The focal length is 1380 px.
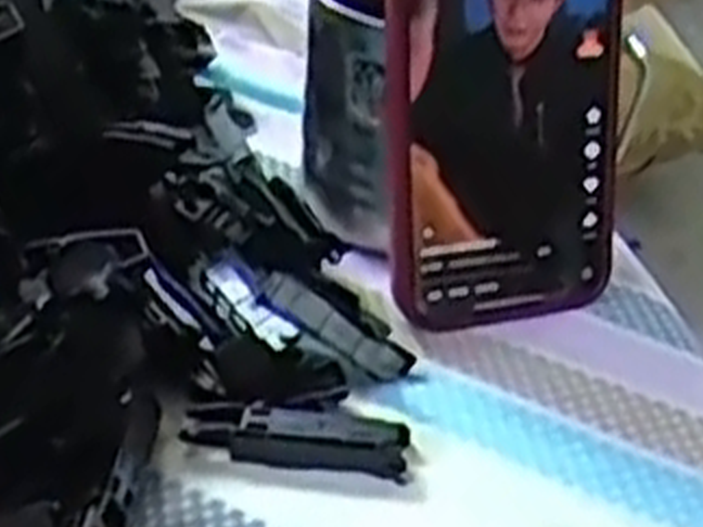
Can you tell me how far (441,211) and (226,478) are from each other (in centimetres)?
11.0

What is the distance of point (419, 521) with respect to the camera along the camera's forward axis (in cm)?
37.8

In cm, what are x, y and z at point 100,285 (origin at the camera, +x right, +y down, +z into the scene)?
(-7.1, 0.6, 39.6)

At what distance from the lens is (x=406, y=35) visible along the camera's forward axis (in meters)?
0.420

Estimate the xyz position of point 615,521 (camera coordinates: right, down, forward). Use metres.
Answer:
(0.073, 0.072, 0.380)

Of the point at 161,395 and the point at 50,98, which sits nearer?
the point at 161,395

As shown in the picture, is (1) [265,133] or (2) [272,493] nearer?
(2) [272,493]

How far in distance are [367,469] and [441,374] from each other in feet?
0.174

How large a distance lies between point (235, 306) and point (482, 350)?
0.261ft

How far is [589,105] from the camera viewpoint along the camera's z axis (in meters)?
0.442

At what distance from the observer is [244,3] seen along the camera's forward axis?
2.113 ft

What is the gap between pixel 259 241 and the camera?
0.456m

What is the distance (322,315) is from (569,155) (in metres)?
0.097

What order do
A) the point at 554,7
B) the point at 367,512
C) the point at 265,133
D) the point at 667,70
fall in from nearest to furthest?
the point at 367,512 < the point at 554,7 < the point at 265,133 < the point at 667,70

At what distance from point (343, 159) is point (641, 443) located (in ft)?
0.488

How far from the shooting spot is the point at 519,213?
0.442 meters

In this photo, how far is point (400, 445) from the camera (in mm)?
393

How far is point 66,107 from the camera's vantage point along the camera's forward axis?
0.461 metres

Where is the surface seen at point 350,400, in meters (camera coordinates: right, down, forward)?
(0.000, 0.041, 0.418)

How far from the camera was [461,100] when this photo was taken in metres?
0.426

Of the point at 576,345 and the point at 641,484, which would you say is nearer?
the point at 641,484

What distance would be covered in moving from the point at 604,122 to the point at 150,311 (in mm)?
156

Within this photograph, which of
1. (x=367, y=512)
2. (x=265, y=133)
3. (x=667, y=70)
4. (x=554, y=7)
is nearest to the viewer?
(x=367, y=512)
